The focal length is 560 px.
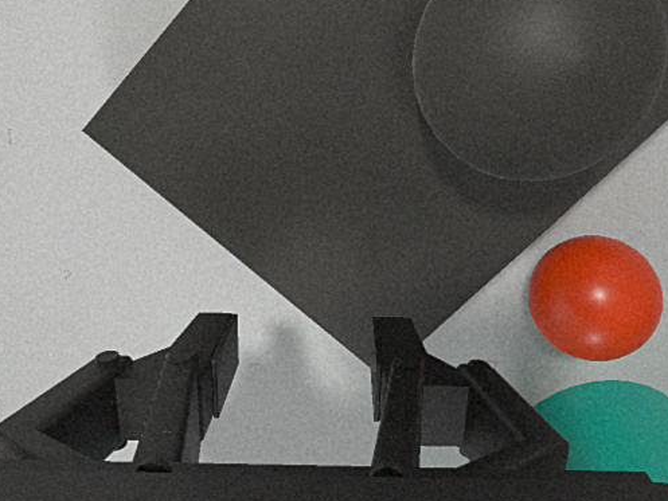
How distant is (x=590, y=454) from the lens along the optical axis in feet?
0.641

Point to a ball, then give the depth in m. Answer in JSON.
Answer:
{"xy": [594, 298], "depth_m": 0.169}

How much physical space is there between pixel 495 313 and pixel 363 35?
0.386 ft

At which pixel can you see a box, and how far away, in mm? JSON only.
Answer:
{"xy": [335, 109], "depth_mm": 161}

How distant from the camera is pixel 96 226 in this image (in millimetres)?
202

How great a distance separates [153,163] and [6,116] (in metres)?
0.062

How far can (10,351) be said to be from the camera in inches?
8.68

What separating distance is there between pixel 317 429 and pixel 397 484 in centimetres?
16.3

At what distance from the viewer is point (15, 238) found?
204mm

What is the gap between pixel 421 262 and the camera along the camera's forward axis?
0.178 m

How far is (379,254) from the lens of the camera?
0.582 feet

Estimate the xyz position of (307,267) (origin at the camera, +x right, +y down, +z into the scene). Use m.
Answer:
(-0.008, 0.005, 0.179)

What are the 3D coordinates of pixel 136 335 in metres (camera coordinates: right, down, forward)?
(-0.075, 0.032, 0.218)

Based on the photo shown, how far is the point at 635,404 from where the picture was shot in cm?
21.1

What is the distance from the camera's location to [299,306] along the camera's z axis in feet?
0.604
